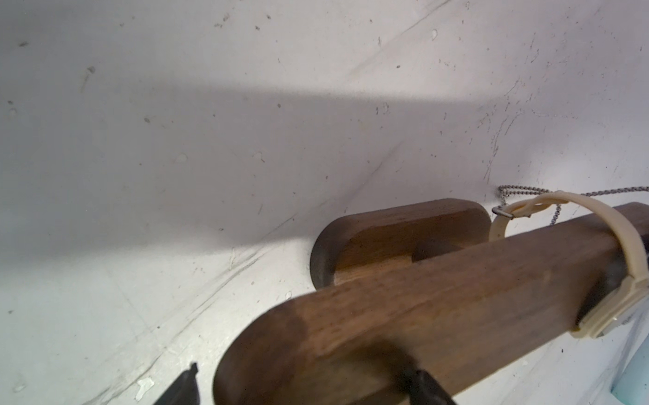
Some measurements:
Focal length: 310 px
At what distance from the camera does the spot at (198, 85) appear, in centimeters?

13.2 centimeters

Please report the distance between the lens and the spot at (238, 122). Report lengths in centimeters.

14.1 centimeters

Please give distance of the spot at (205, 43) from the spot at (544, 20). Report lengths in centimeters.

24.8 centimeters

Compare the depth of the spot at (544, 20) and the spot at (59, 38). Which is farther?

the spot at (544, 20)

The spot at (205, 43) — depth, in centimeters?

13.1 centimeters

